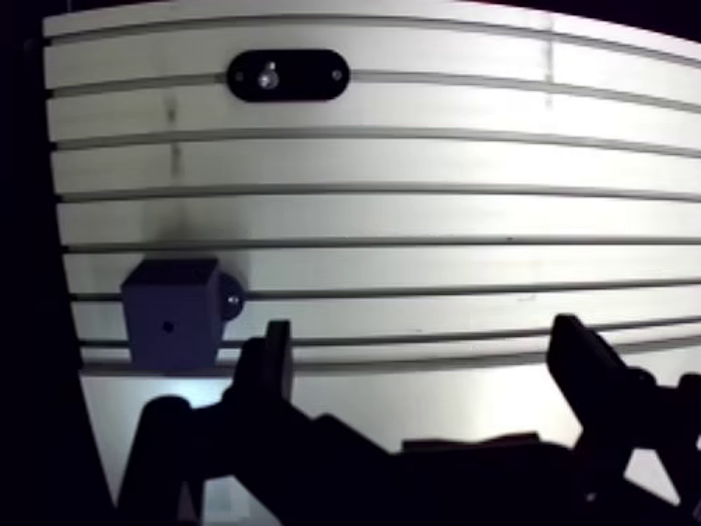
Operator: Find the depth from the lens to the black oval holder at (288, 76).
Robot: 0.431 metres
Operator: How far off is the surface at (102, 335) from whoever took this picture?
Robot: 0.495 metres
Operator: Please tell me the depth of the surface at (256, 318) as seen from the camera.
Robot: 0.505 metres
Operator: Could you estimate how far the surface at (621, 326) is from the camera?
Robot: 0.554 metres
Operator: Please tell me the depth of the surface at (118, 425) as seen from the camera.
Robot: 0.513 metres
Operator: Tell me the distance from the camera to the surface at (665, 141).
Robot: 0.490 metres
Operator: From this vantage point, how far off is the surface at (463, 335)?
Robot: 0.536 metres
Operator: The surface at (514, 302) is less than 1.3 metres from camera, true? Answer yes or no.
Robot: yes
